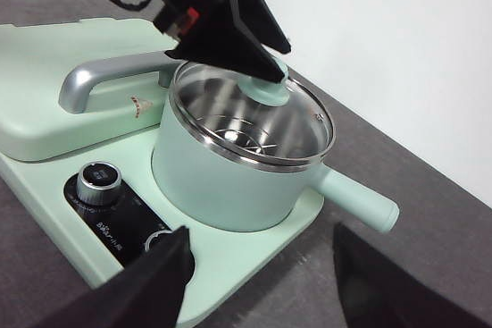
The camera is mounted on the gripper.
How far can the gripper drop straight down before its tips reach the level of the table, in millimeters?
~239 mm
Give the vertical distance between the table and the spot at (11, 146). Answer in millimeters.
~71 mm
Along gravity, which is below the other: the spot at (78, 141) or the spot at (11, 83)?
the spot at (78, 141)
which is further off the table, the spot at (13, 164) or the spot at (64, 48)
the spot at (64, 48)
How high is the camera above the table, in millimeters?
~330 mm
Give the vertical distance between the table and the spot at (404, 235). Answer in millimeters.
~0 mm
